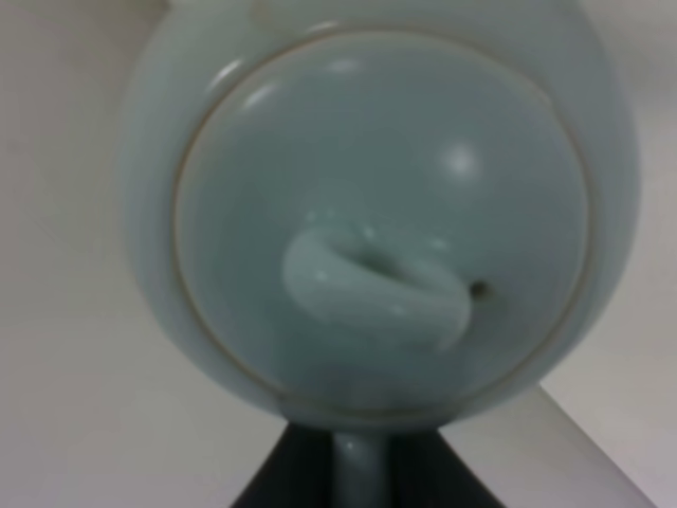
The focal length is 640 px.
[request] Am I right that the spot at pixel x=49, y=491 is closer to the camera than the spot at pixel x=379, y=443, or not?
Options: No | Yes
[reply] No
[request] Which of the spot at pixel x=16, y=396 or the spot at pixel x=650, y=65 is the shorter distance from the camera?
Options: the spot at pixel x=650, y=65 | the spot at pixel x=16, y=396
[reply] the spot at pixel x=650, y=65
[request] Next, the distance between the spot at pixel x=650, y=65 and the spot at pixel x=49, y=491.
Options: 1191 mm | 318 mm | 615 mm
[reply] 318 mm
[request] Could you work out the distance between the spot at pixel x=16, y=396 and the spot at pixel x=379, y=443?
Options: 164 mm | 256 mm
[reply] 256 mm
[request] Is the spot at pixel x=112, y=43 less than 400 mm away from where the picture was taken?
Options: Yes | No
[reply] Yes
